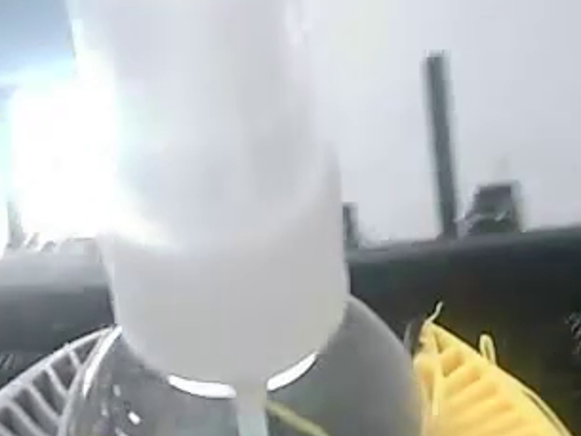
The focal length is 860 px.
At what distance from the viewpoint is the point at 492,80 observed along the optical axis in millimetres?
1508

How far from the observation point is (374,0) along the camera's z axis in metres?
1.576

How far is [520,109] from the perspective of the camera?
4.903ft

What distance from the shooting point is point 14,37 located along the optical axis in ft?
6.521

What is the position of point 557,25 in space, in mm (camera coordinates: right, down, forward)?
(441, -320, 1457)

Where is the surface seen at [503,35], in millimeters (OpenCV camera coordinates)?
(363, -312, 1493)

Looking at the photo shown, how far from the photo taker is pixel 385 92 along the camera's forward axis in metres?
1.585

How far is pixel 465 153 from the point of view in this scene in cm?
153.8

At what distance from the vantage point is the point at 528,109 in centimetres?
149.0

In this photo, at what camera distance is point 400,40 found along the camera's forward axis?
156.5 centimetres

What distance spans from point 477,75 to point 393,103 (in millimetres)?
156

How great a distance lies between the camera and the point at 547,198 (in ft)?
4.897

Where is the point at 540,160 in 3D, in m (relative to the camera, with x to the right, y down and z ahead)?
(0.421, -0.097, 1.490)
